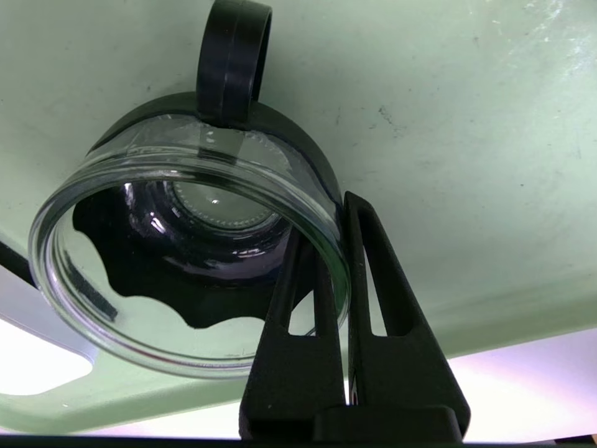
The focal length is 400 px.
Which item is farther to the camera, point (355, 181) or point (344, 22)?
point (355, 181)

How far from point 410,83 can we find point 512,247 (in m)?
0.078

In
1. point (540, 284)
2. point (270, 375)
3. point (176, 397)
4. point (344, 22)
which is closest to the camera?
point (270, 375)

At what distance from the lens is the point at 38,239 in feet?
0.267

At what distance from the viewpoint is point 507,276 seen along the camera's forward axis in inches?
6.32

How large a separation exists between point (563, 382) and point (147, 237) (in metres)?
0.219

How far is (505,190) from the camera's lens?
136mm

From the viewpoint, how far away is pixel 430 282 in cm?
16.4

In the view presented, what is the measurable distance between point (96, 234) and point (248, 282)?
0.041 metres

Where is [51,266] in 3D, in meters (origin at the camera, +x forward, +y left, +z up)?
(0.086, 0.053, -0.009)

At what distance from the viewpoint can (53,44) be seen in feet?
0.368

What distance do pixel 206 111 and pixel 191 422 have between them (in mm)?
237

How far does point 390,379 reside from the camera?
0.061 metres

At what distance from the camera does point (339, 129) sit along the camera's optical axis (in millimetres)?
124

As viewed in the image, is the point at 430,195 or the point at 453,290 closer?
the point at 430,195

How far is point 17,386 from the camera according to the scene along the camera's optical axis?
0.181m

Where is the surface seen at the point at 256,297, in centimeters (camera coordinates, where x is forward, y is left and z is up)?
(11.2, 1.2, -2.0)

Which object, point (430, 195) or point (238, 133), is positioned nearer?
point (238, 133)

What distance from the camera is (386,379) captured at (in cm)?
6.0

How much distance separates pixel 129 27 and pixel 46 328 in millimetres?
118

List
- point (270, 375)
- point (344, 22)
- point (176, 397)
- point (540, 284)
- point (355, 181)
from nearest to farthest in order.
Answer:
point (270, 375) < point (344, 22) < point (355, 181) < point (540, 284) < point (176, 397)

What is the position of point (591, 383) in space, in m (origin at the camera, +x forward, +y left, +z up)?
(0.206, -0.151, -0.082)
